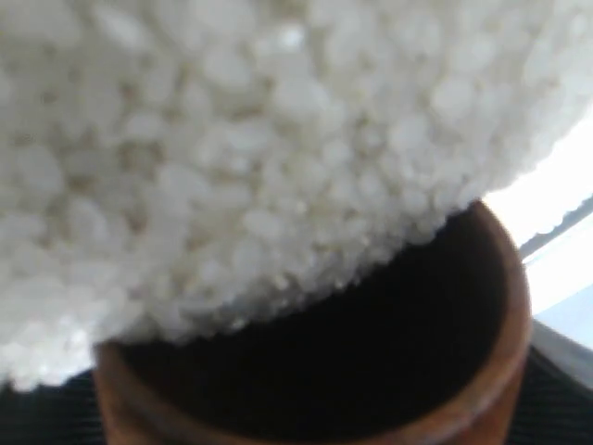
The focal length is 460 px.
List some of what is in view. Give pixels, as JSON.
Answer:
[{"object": "wooden cup", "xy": [324, 362]}]

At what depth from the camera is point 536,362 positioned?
0.078m

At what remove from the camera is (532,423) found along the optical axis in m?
0.081

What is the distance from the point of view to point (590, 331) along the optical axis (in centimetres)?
53.7

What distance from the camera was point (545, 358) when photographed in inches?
3.04

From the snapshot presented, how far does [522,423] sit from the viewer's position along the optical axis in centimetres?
8.4

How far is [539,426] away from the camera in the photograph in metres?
0.080
